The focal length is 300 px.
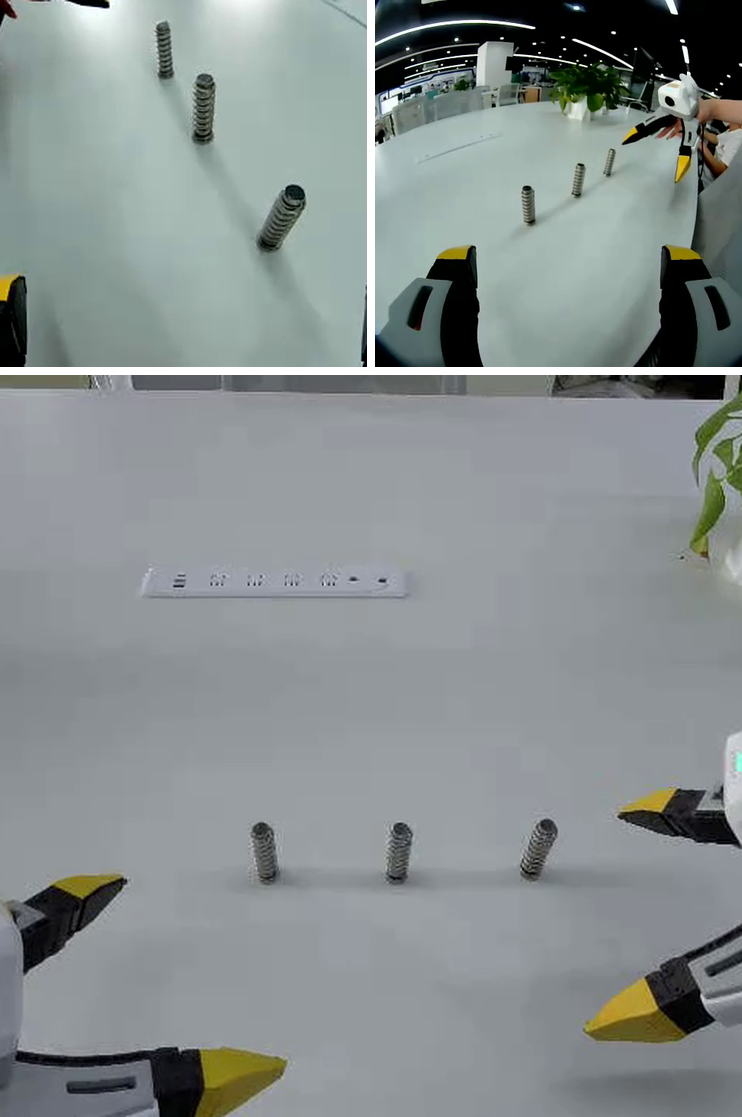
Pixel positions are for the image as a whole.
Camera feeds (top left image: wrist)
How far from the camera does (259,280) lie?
0.175m

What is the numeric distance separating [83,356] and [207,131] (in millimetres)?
183

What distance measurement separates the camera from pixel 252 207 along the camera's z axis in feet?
0.674

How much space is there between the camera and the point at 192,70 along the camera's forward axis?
0.297 metres

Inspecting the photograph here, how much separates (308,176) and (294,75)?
0.136 metres

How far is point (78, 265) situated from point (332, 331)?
166 mm

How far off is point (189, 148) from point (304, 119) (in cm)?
11.1

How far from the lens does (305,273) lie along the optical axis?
6.91 inches

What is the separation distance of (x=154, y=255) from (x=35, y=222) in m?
0.090

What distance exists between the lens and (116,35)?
34.8cm

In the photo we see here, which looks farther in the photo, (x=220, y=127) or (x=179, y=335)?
(x=220, y=127)

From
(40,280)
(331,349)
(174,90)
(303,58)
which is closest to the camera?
(331,349)

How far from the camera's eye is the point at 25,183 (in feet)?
0.715

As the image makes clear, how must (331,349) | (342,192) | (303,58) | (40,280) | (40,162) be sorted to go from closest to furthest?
(331,349) < (40,280) < (342,192) < (40,162) < (303,58)

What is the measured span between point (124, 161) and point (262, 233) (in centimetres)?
11.8

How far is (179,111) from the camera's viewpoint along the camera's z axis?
26.1 centimetres

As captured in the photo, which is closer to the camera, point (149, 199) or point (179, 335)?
point (179, 335)

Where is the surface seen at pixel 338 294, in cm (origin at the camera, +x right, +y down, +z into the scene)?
(9.8, 7.5, 16.5)

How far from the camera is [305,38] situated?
341mm

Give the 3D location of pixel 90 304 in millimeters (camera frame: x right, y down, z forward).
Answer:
(-56, 76, 168)

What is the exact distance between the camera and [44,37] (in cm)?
36.1

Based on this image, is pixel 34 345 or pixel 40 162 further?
pixel 40 162

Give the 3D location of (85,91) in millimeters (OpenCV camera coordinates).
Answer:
(-101, -91, 281)
